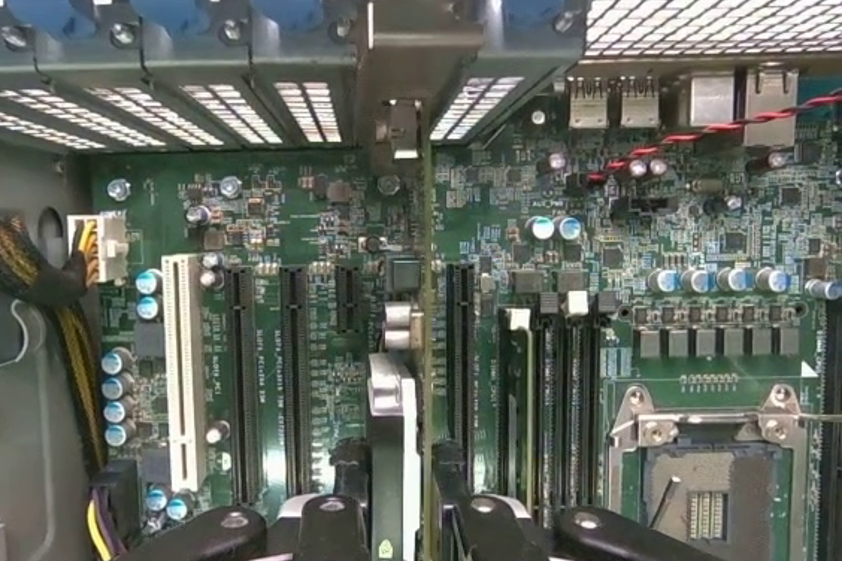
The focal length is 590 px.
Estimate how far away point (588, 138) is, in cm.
21.3
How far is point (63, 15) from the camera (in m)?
0.100
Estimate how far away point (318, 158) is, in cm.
21.7
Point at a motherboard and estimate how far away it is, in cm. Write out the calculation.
Position in the image: (627, 345)
Edge pixels: (102, 305), (825, 354)
Size in pixels = sqrt((825 - 102)^2 + (354 - 305)^2) = 725 px
Physical size ≈ 27.4 cm
Distance from the camera = focal length * physical size / size in pixels = 590 * 27.4 / 725 = 22.3 cm
